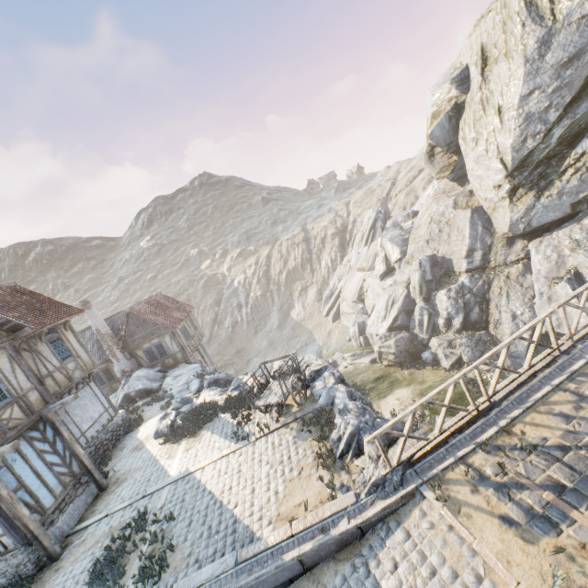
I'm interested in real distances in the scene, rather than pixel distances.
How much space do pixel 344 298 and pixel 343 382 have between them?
2932 centimetres

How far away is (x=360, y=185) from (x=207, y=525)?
268ft

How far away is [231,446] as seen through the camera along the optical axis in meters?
10.7

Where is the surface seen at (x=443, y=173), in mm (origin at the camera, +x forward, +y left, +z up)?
(29562, -15012, 12148)

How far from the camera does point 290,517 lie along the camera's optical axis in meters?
7.11

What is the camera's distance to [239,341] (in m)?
47.6

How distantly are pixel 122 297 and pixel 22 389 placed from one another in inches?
2890

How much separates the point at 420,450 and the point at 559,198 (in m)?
19.0

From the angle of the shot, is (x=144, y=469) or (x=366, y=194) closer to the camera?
(x=144, y=469)

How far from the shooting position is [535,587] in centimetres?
423

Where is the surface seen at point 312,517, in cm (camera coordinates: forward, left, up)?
(668, -43, -508)

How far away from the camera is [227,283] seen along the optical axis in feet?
209

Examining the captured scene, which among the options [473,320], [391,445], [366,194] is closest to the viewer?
[391,445]

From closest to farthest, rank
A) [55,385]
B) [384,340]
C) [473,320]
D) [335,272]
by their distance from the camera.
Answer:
[55,385] → [473,320] → [384,340] → [335,272]

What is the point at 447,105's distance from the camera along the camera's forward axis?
24250 mm

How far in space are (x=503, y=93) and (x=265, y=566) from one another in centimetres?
2524

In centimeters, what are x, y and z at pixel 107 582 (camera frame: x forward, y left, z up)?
(744, 471, -729)

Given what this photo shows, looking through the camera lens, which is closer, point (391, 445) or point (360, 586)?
point (360, 586)

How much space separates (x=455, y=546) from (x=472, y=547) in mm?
286

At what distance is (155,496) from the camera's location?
10.2 metres

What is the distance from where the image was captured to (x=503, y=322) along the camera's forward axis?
69.3 ft

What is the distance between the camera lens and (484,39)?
1970 centimetres

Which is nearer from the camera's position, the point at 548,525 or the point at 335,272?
the point at 548,525
